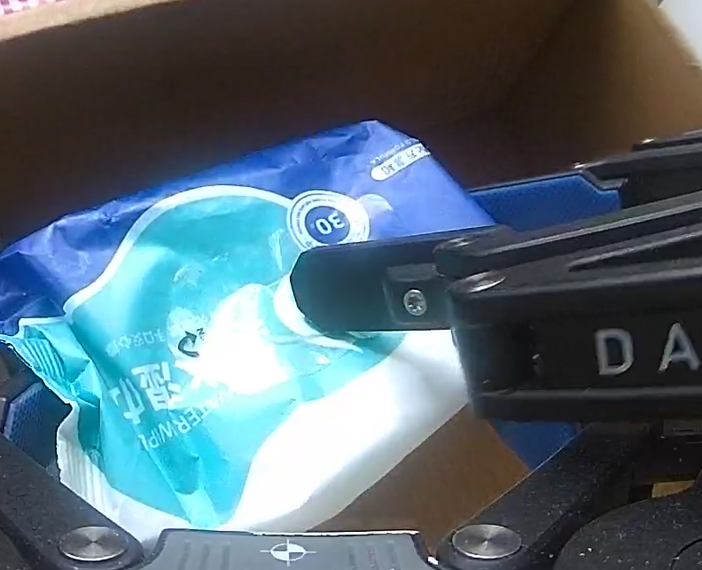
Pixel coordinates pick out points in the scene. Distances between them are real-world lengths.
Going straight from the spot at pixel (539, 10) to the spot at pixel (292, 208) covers one hundred fifty-four millimetres.
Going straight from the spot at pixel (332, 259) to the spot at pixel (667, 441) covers sixty-seven millimetres.
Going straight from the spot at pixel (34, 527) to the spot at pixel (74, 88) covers one hundred twenty-eight millimetres.
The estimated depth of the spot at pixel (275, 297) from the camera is one hundred thirty-three millimetres.
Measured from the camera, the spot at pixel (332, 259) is one hundred twenty-three millimetres away.
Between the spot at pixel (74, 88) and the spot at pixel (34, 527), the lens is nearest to the spot at pixel (34, 527).
